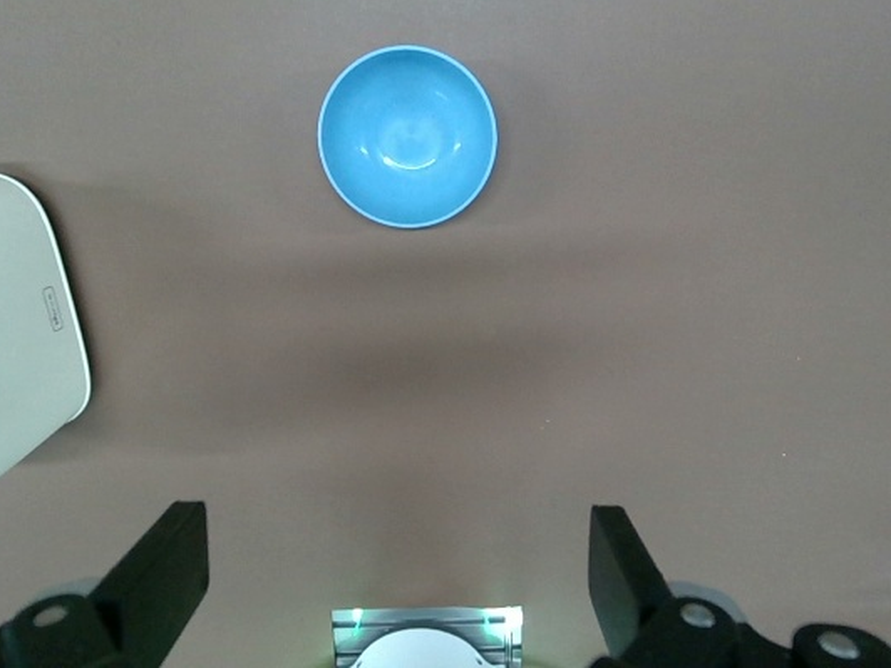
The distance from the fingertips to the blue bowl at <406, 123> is 40.5 cm.
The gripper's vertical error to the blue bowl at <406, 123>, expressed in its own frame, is 15.2 cm up.
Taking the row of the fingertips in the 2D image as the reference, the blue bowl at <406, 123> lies above it.
